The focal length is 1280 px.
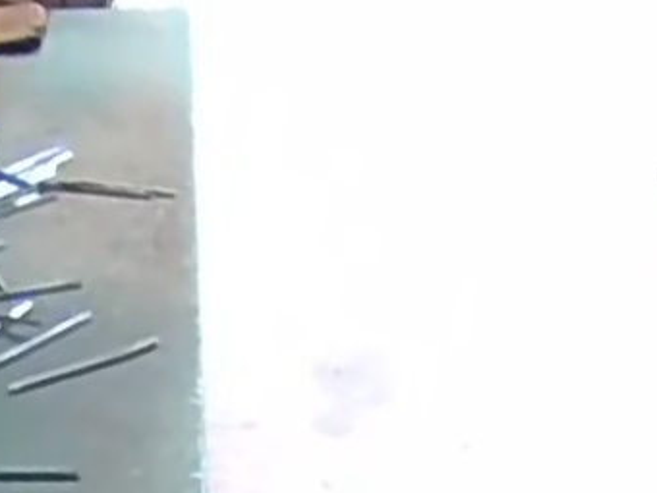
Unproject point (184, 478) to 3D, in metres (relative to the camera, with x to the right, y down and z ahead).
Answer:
(-0.084, 0.136, 0.746)

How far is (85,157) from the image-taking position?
1.144 metres

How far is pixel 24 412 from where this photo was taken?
804mm

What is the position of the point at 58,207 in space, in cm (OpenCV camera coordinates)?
(-22.3, -3.2, 105.3)

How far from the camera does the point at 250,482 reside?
168.6 centimetres

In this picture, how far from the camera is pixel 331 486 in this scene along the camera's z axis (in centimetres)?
170.0

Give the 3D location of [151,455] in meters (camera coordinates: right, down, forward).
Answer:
(-0.107, 0.126, 0.770)

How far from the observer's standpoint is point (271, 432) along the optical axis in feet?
5.962

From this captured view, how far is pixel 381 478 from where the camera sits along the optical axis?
1722mm

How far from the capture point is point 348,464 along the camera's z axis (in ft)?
5.653

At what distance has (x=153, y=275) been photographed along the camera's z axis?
952 mm

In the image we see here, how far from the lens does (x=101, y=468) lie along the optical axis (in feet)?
2.487
